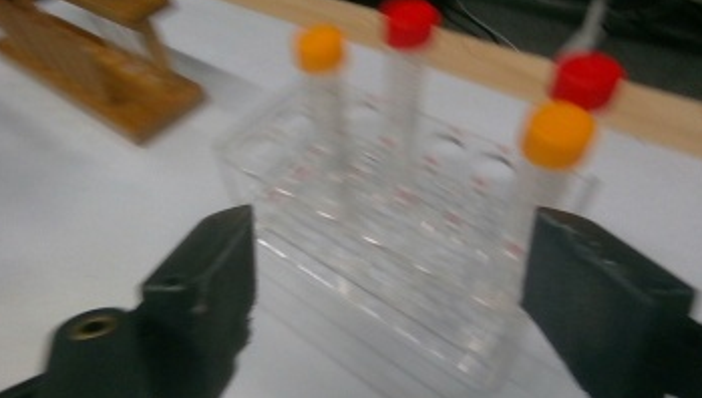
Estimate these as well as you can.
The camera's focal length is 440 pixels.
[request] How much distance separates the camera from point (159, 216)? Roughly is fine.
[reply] 28 cm
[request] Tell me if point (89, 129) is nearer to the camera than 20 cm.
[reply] Nope
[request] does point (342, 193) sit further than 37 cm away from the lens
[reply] Nope
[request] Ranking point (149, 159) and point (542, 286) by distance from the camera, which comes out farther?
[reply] Point (149, 159)
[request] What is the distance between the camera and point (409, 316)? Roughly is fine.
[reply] 22 cm
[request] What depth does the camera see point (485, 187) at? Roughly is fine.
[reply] 19 cm
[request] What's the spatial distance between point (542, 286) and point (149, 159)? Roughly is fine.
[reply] 29 cm
